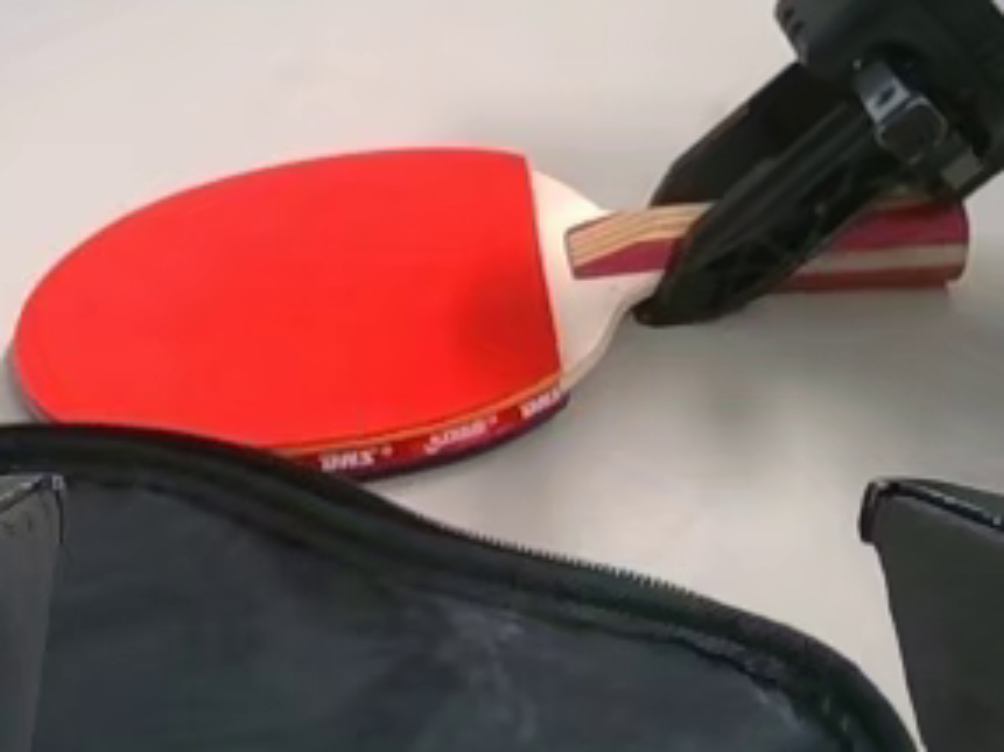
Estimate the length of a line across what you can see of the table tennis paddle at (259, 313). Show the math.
True span ≈ 16.9 cm
Endpoints: (22, 313), (627, 313)
Apparent span = 627 − 22 = 605 px
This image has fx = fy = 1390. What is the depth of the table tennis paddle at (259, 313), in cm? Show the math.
Depth = focal length × true span ÷ apparent span = 1390 × 16.9 ÷ 605 = 38.8 cm
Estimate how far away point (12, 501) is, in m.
0.093
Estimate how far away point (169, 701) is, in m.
0.263
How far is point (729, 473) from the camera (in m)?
0.314
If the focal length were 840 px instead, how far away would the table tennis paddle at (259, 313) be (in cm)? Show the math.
Depth = focal length × true span ÷ apparent span = 840 × 16.9 ÷ 605 = 23.5 cm
